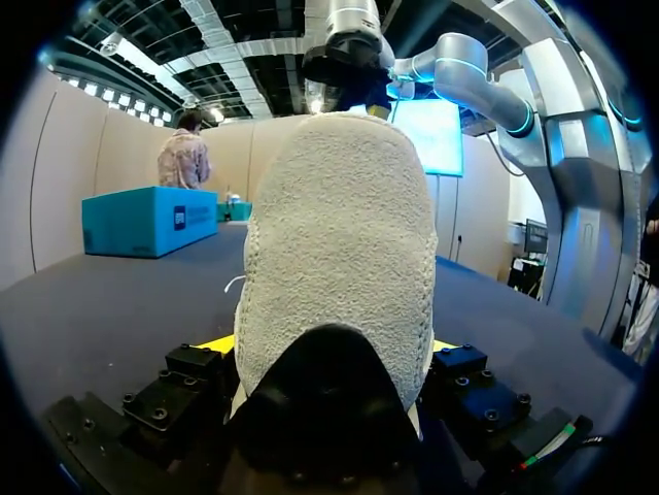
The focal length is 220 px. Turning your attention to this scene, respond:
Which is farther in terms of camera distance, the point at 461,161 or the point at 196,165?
the point at 461,161

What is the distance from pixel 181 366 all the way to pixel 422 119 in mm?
1895

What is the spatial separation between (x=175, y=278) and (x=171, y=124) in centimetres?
526.1

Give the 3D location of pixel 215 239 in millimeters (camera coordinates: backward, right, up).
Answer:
(-564, -319, 36)

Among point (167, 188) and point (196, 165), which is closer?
point (167, 188)

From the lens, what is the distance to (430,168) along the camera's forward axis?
1.426 metres

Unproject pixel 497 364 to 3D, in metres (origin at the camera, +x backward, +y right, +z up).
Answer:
(-0.113, 0.132, -0.087)

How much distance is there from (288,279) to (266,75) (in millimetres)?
4905

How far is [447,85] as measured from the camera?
0.982ft

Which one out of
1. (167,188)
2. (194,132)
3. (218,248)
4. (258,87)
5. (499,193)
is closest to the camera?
(167,188)

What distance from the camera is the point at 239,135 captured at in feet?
7.005

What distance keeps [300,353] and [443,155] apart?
5.699 feet

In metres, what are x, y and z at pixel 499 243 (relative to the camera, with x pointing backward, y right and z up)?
(-2.129, 2.183, 0.109)

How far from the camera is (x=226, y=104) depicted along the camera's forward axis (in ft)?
12.256

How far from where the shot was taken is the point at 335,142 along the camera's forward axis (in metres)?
0.060

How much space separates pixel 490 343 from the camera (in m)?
0.141

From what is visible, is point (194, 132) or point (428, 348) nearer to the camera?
point (428, 348)

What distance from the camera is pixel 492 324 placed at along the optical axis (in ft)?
0.569

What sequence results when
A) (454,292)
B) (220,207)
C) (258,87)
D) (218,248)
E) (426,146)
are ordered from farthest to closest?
(258,87), (220,207), (426,146), (218,248), (454,292)

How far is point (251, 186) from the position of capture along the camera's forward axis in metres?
2.250

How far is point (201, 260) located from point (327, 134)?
37.6 cm

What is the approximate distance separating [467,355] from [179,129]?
5.516 ft

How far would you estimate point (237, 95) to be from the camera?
3539mm
